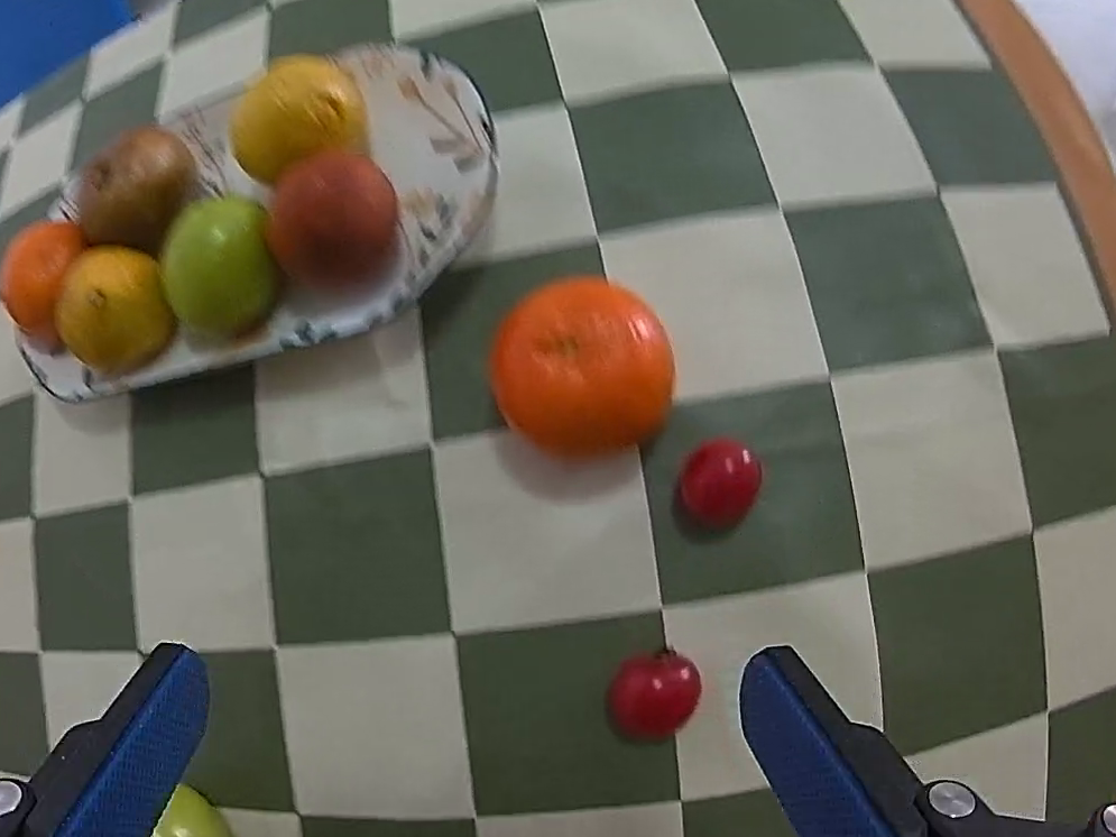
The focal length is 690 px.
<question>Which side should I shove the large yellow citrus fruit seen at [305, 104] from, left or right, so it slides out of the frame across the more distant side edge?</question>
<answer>Left</answer>
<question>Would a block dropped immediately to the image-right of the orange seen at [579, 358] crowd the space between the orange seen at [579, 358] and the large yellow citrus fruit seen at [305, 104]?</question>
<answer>No</answer>
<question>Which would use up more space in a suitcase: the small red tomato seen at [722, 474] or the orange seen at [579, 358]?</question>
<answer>The orange</answer>
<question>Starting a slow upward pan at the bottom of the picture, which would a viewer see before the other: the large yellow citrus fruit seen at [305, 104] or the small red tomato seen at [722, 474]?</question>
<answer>The small red tomato</answer>
